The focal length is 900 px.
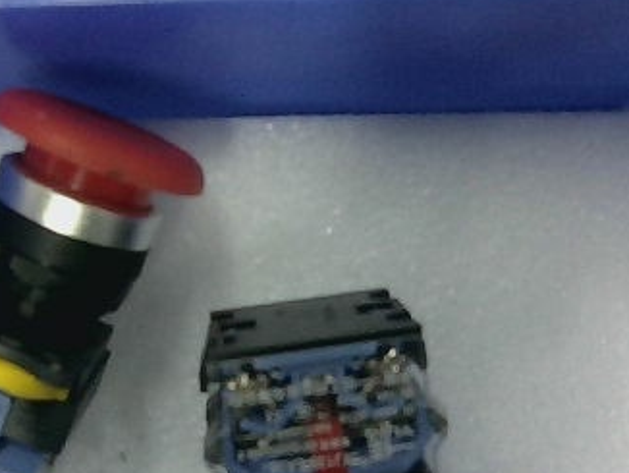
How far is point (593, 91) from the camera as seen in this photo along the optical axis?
0.189 meters

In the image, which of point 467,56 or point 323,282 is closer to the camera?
point 467,56

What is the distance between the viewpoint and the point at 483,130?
0.651 feet

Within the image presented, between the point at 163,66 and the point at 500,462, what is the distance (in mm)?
117

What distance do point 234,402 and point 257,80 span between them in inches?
2.53

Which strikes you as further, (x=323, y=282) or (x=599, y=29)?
(x=323, y=282)

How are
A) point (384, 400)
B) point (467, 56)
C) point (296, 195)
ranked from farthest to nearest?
1. point (296, 195)
2. point (467, 56)
3. point (384, 400)

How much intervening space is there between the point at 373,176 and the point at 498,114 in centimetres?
3.0

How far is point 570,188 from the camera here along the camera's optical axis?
0.201m

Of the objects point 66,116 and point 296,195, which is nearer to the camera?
point 66,116

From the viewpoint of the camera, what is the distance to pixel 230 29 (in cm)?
15.2

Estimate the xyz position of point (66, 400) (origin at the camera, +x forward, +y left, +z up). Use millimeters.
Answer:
(161, 45, -30)

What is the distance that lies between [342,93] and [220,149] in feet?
0.100

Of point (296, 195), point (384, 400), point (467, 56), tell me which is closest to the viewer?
point (384, 400)

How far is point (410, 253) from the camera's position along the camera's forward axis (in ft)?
0.661

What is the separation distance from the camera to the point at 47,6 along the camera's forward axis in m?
0.140

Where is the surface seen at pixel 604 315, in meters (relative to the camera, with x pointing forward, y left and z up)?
(0.206, -0.065, -0.018)

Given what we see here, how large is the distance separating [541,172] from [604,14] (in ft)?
0.170

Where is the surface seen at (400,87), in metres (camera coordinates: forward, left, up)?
(0.182, -0.017, 0.030)

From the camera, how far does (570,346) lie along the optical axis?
0.205 meters

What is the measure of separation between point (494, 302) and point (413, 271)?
0.76 inches

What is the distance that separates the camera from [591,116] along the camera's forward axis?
0.199m

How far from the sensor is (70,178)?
154mm
